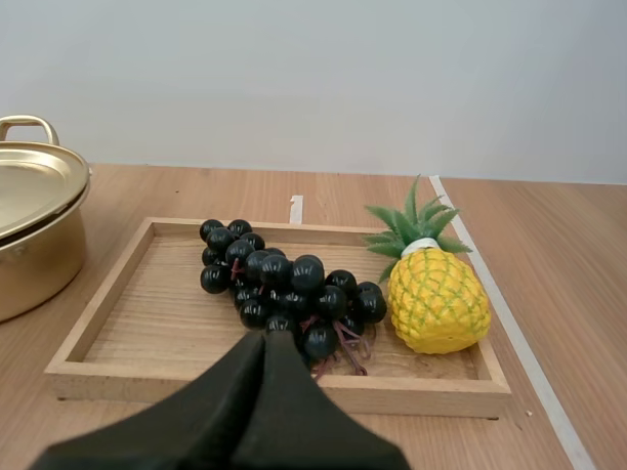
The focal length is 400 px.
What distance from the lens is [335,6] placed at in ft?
1.252

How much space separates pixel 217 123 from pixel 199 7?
0.378 feet

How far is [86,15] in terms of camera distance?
0.388 m

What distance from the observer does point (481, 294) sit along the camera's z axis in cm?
23.5

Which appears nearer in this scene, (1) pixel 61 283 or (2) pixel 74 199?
(2) pixel 74 199

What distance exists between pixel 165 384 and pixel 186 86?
324mm

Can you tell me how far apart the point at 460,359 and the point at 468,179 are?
0.951 ft

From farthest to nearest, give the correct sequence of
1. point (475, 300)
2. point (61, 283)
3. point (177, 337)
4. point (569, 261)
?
1. point (569, 261)
2. point (61, 283)
3. point (177, 337)
4. point (475, 300)

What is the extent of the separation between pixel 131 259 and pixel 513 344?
28.8 cm

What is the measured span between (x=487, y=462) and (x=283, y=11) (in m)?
0.401

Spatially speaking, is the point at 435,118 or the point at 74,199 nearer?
the point at 74,199

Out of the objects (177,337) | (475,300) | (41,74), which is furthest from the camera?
(41,74)

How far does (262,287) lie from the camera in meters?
0.250

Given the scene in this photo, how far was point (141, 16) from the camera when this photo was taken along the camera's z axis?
388 mm

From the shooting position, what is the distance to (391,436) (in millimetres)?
219

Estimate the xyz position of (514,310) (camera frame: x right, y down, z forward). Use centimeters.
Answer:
(15.5, 5.9, 30.4)

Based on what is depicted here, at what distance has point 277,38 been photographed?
398 millimetres

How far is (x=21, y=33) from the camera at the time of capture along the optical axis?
0.398 m

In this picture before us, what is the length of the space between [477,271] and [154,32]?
38.6cm

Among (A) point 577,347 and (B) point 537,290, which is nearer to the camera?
(A) point 577,347

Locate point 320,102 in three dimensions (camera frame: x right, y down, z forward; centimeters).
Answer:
(0.7, -14.5, 43.6)

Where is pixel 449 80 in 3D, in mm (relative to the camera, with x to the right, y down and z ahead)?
(144, -164, 421)

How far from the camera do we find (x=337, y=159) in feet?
1.556
